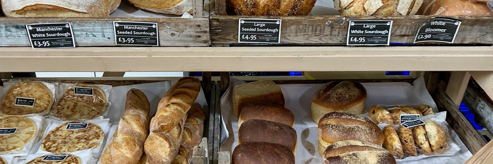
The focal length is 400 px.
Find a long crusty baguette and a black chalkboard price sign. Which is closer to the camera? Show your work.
Long crusty baguette: pixel (175, 104), depth ≈ 108.3 cm
Black chalkboard price sign: pixel (438, 30), depth ≈ 90.2 cm
Depths: 90.2 < 108.3
Closer: black chalkboard price sign
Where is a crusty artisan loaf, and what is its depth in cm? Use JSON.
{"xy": [346, 129], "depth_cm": 107.9}
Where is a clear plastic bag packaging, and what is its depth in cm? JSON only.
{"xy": [74, 135], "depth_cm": 117.4}
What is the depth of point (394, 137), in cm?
112.6
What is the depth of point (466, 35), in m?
0.920
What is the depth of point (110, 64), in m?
0.883
